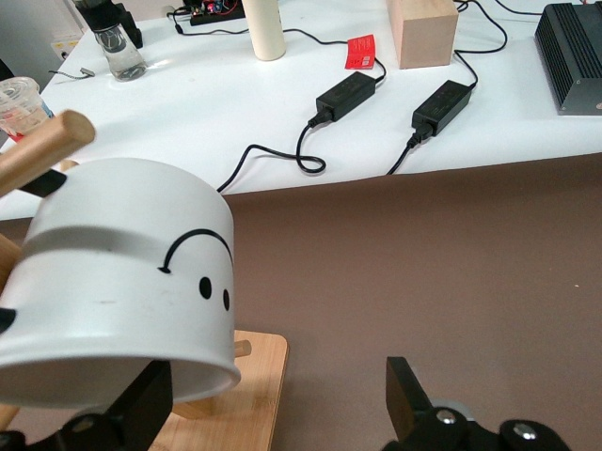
Determine whether pixel <388, 352> or the cup near <123, 272> is closer to the camera.
cup near <123, 272>

Where along the depth axis is pixel <367, 55>, counting from the camera? (Unit: cm) A rough figure will do. Digits only.
72

Pixel <36, 255> or pixel <178, 427>: which one is nearer the camera?
pixel <36, 255>

Looking at this photo, is pixel <359, 141> farther from the camera than pixel <433, 372>? Answer yes or no.
Yes

Could you check if pixel <308, 362> is closer to the camera than 20 centimeters? Answer yes or no.
No

Give the 3D distance separating the cup near <123, 272> and pixel <359, 141>. (Unit: cm) A rough figure will do. Digits only.
51

